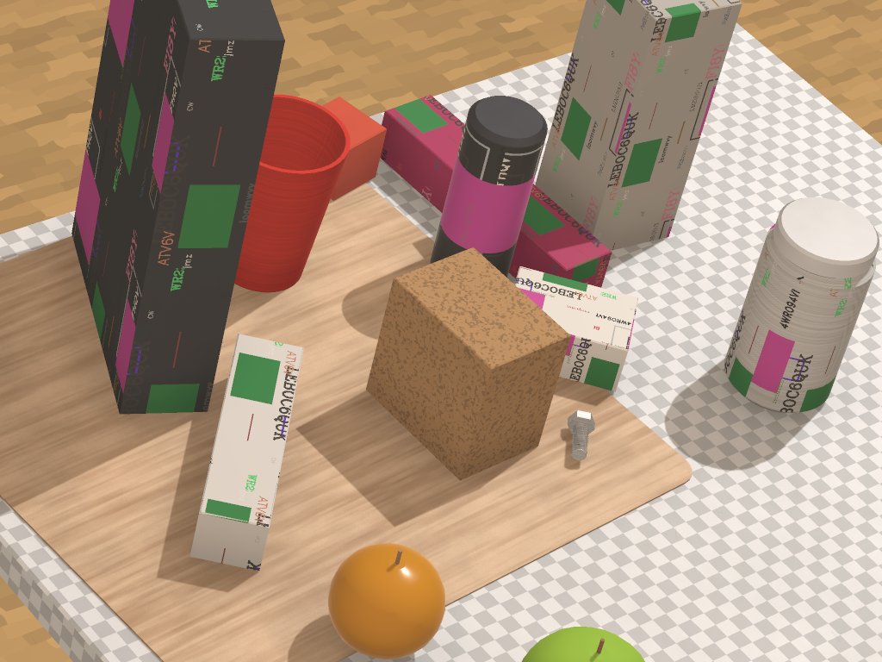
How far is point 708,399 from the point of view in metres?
2.208

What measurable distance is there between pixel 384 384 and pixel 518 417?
92mm

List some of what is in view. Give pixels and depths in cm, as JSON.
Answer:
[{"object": "jar", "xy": [802, 305], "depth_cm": 214.7}, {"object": "can", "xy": [492, 180], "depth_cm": 217.1}]

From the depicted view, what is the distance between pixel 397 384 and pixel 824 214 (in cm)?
30.0

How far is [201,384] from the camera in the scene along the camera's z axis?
2.080 metres

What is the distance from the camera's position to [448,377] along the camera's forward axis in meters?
2.072

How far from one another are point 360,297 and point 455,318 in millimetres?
162

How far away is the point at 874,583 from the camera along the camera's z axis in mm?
2104

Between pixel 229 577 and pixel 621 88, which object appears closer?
pixel 229 577

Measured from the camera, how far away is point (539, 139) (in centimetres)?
216.3

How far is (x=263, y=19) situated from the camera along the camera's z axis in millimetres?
1923

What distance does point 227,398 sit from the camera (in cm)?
205.4

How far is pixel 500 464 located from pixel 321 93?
1.706 metres

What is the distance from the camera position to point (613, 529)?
2.093 m

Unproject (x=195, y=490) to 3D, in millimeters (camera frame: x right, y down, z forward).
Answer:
(-150, 97, 2043)

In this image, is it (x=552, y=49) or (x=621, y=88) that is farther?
(x=552, y=49)

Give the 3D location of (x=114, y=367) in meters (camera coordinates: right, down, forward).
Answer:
(-0.205, 0.023, 2.091)

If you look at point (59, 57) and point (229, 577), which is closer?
point (229, 577)
